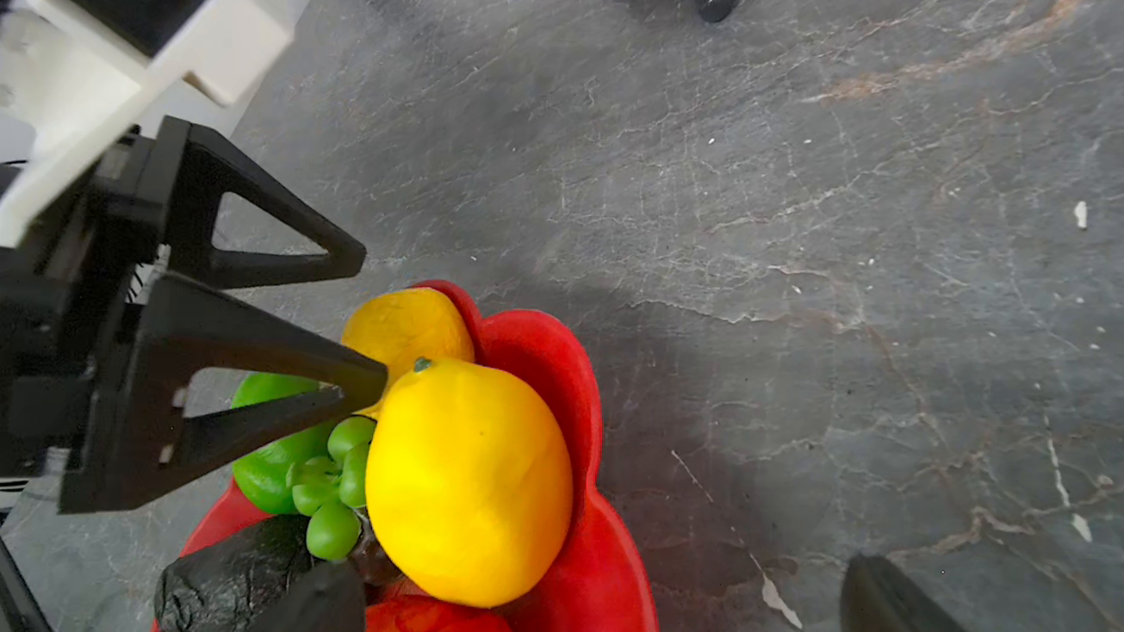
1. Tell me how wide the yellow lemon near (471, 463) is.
0.071m
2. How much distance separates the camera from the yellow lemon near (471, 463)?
0.184m
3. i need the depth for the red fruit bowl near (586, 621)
0.204m
